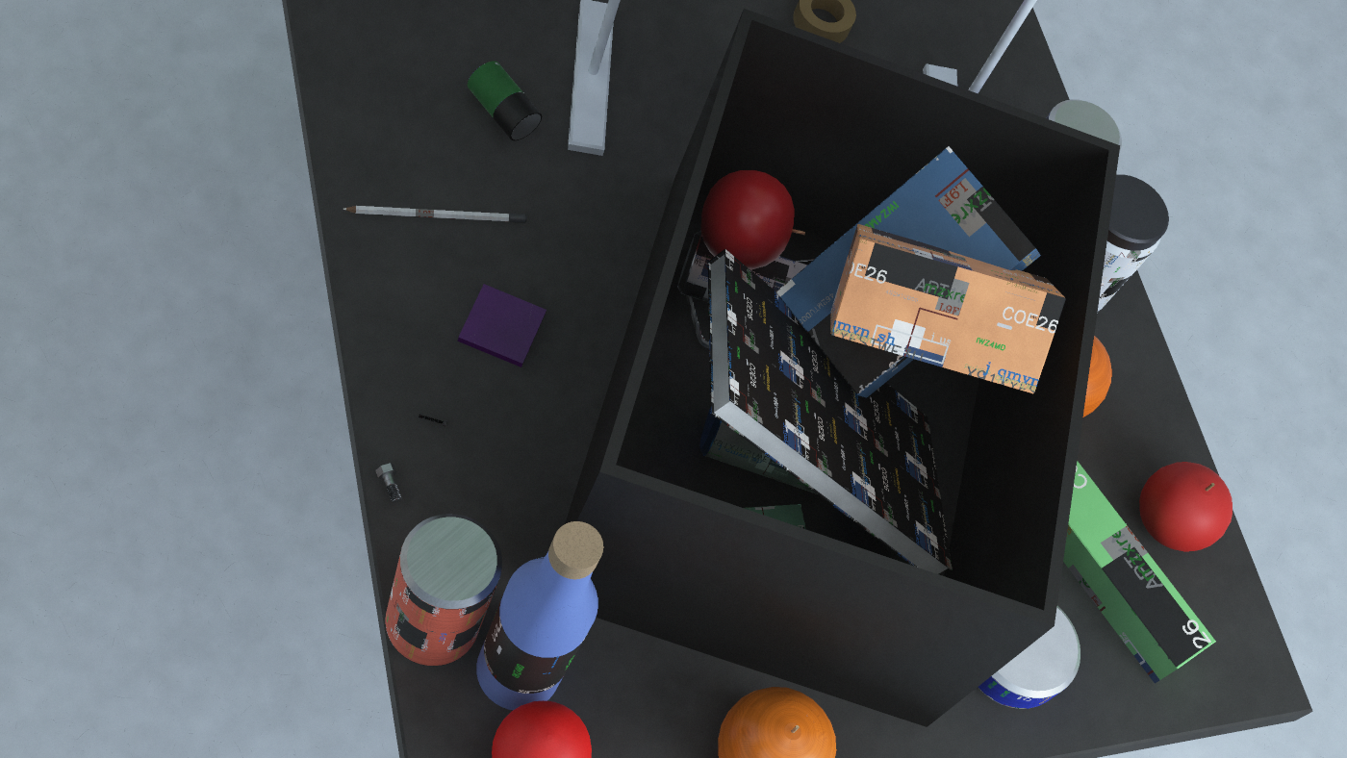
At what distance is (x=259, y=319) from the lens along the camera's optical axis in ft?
6.60

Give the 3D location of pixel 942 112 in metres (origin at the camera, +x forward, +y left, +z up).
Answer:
(1.245, -0.202, 0.201)

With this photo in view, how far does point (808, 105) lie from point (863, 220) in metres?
0.13

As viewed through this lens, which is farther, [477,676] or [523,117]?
[523,117]

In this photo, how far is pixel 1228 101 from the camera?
2.58 m

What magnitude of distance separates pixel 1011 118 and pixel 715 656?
1.490ft

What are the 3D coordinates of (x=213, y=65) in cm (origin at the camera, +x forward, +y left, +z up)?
(216.9, 60.3, 41.0)

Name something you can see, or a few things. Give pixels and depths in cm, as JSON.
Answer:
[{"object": "bottle", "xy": [542, 619], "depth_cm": 102.3}]

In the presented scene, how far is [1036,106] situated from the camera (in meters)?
1.54

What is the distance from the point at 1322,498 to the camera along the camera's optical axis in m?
2.26

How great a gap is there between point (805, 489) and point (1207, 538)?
1.062 ft

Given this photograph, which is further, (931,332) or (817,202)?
(817,202)

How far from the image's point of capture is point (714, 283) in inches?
46.32

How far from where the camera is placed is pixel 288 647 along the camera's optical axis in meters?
1.83

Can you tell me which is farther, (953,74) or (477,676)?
(953,74)

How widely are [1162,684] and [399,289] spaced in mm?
668

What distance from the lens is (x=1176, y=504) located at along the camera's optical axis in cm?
129.7

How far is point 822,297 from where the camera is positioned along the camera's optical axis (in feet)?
3.94
